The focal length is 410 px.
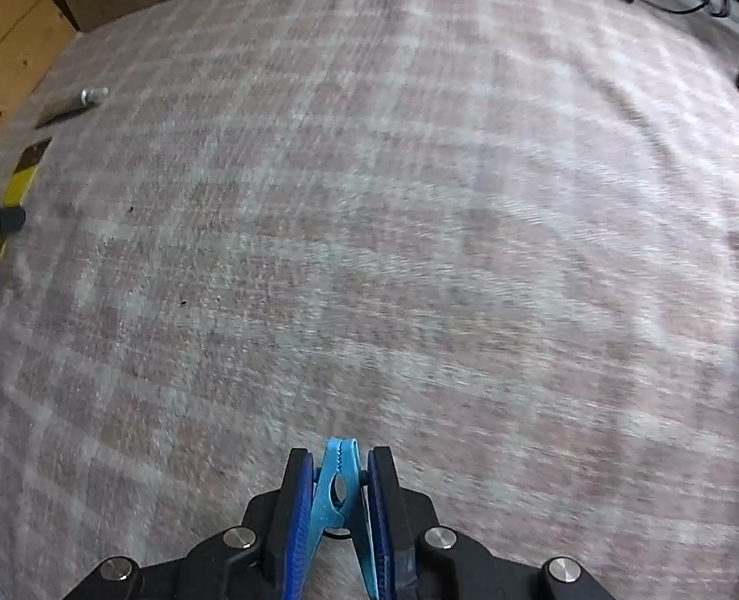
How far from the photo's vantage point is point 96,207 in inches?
9.03

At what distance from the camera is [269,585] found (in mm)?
59

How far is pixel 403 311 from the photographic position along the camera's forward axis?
6.94 inches

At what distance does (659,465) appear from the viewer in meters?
0.14

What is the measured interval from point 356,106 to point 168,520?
0.25 meters

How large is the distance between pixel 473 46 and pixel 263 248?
19.6 cm

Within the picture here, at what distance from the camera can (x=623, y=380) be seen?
0.504 feet

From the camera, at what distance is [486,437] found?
15.4 centimetres

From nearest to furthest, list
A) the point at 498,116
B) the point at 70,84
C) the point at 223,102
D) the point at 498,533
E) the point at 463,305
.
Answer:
the point at 498,533 → the point at 463,305 → the point at 498,116 → the point at 223,102 → the point at 70,84

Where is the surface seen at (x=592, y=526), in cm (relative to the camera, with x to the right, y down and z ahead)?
(9.8, 9.2, 13.5)

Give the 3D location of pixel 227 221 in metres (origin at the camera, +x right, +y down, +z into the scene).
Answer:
(-0.075, -0.043, 0.205)

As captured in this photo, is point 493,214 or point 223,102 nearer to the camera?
point 493,214

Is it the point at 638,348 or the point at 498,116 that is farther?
the point at 498,116

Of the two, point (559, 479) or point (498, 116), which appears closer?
point (559, 479)

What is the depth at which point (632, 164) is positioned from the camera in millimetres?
188

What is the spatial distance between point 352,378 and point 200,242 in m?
0.11

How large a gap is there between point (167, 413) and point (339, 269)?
109 millimetres

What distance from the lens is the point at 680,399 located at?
14.6 centimetres

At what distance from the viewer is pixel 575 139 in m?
0.20

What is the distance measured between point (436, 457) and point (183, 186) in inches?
7.97

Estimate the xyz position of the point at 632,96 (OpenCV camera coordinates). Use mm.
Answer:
(177, -143, 206)

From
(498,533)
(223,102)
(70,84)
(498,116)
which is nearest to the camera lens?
(498,533)

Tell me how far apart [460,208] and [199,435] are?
16.4 cm
